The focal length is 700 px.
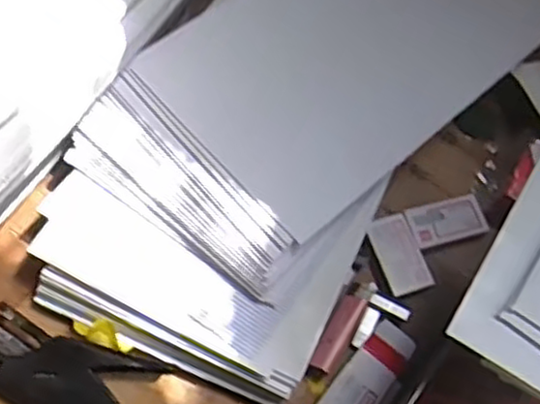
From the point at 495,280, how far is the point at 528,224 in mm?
48

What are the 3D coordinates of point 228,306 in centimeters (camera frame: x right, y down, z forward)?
(-3.2, 8.0, 53.6)

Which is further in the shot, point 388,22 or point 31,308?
point 388,22

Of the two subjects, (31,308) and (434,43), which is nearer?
(31,308)

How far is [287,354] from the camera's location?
0.521 meters

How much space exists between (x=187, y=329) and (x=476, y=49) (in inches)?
14.18

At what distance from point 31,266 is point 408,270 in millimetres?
308

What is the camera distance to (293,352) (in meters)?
0.522

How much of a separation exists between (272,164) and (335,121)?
74mm

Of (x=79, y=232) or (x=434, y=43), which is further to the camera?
(x=434, y=43)

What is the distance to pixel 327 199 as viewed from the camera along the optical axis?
554mm

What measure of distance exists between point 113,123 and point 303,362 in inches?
9.59

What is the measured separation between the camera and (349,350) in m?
0.550

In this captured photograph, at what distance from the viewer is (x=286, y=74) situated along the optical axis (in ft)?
2.025

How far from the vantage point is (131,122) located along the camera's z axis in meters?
0.571

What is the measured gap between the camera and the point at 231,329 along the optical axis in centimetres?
52.5

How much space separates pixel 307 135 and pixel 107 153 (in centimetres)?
16.5

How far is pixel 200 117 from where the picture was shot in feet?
1.892

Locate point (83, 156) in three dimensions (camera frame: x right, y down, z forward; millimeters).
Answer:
(-151, -37, 572)

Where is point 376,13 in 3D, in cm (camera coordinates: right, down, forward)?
(10.1, -17.8, 65.6)

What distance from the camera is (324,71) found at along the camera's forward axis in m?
0.625
